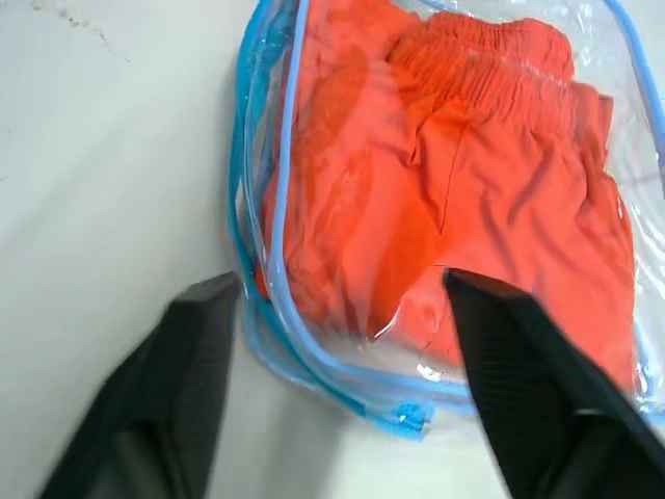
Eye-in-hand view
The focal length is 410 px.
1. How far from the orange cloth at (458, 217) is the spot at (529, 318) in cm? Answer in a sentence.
That's roughly 7 cm.
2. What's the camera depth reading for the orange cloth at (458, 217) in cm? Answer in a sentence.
The depth is 14 cm.
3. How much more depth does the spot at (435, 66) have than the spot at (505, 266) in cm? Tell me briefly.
By about 3 cm.
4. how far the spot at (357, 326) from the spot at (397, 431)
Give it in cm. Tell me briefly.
Roughly 4 cm in a straight line.
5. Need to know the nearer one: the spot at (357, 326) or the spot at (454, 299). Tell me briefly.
the spot at (454, 299)
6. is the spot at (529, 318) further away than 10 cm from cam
no
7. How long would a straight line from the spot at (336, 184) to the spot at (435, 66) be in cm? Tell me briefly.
roughly 8 cm
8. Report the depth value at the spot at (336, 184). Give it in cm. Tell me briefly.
Roughly 13 cm.
